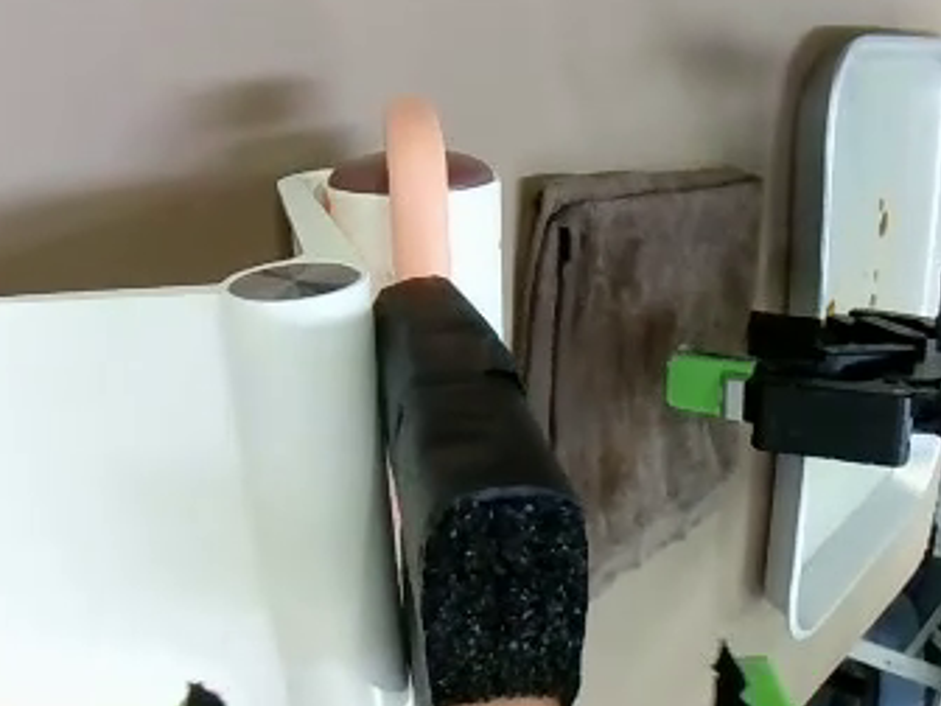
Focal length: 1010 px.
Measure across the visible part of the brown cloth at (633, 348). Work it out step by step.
True span ≈ 16.6 cm
Opposite edges: (619, 571), (645, 174)
Span in pixels = √((645 − 619)² + (571 − 174)²) = 398 px
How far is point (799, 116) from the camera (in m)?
0.474
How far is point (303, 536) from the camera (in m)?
0.175
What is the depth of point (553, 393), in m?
0.359
